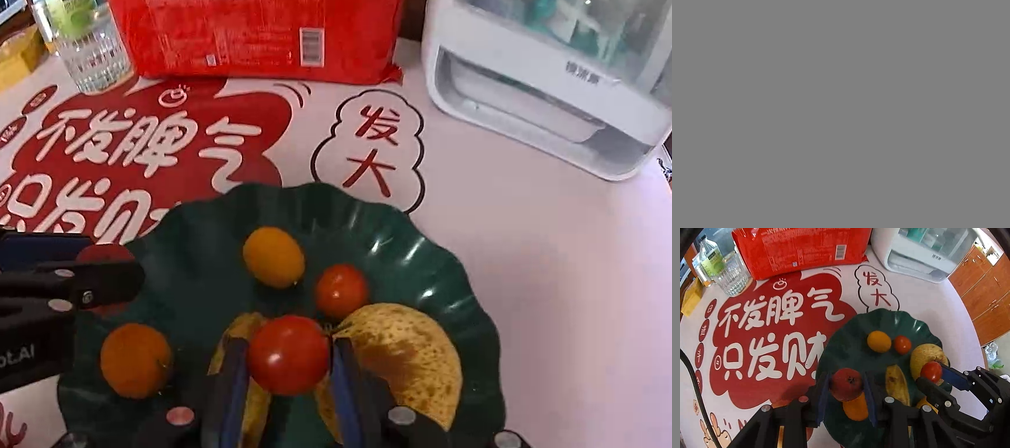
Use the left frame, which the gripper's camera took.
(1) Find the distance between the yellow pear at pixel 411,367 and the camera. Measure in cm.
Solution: Somewhere near 12.6 cm.
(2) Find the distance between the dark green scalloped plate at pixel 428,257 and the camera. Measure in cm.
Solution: Somewhere near 19.2 cm.
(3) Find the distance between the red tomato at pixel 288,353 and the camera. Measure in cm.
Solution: Somewhere near 10.7 cm.
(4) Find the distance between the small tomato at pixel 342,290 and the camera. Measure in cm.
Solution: Somewhere near 18.5 cm.
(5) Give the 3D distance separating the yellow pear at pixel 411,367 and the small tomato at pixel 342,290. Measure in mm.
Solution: About 66 mm apart.
